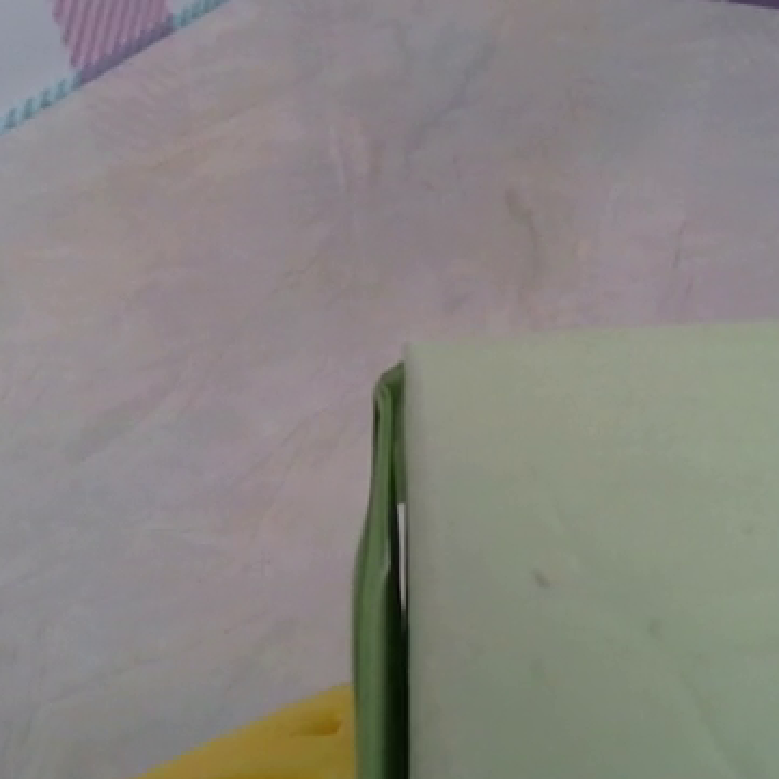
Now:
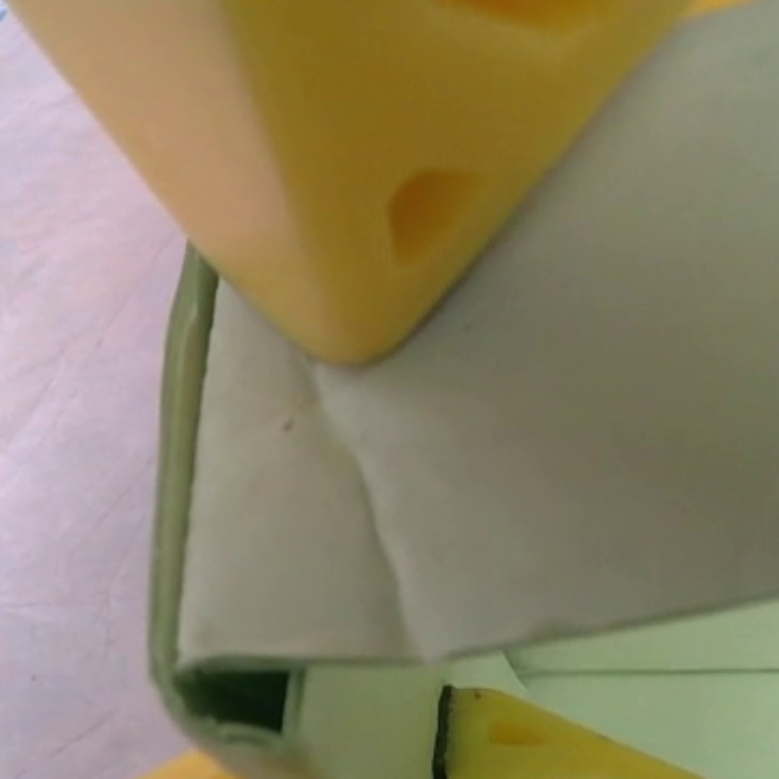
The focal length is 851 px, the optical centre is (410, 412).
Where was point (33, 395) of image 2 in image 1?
[163, 384]
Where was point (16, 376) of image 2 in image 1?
[142, 368]
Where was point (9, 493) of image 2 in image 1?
[151, 451]
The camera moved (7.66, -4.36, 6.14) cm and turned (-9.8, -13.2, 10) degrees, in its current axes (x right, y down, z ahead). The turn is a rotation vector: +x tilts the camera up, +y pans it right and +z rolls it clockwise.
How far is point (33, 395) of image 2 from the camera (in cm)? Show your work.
In image 1: (163, 384)
Lens distortion: small
Without the rotation = (163, 384) rotated by (9.8, 13.2, -10) degrees = (349, 266)
Parallax in x = 349 - 33 = 316 px
Pixels from centre = 349 - 410 = -61 px
Depth = (focal length * move right - pixels from centre * move ahead) / parallax = (851 * 7.66 - (-61) * 6.14) / 316 = (6518.66 - (-374.54)) / 316 = 6893.2 / 316 = 21.8 cm
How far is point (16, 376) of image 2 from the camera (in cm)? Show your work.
In image 1: (142, 368)
Lens distortion: small
Without the rotation = (142, 368) rotated by (9.8, 13.2, -10) degrees = (327, 255)
Parallax in x = 327 - 16 = 311 px
Pixels from centre = 327 - 410 = -83 px
Depth = (focal length * move right - pixels from centre * move ahead) / parallax = (851 * 7.66 - (-83) * 6.14) / 311 = (6518.66 - (-509.62)) / 311 = 7028.28 / 311 = 22.6 cm
